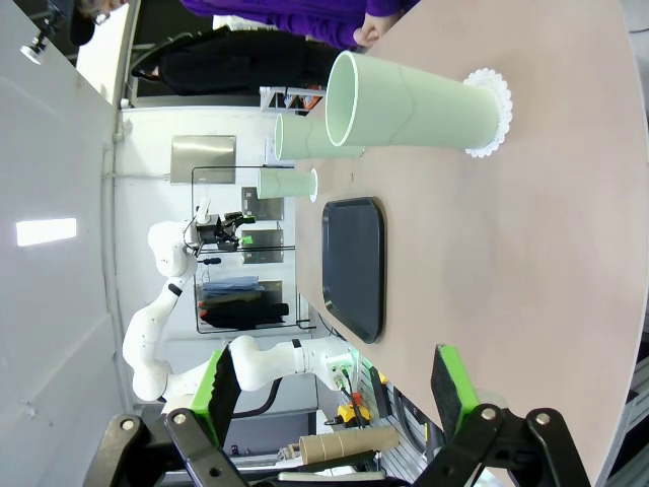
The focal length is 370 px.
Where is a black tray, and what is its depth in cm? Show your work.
Location: (352, 222)
Opposite edges: (353, 199), (353, 332)
Size in pixels = 332 - 199 = 133 px
Actual size ≈ 26.2 cm
Distance from the camera = focal length · actual size / size in pixels = 370 · 26.2 / 133 = 72.9 cm
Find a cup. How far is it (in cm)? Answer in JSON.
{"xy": [381, 101], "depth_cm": 27.8}
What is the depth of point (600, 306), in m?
0.224
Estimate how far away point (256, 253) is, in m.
4.434
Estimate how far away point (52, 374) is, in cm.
220.0
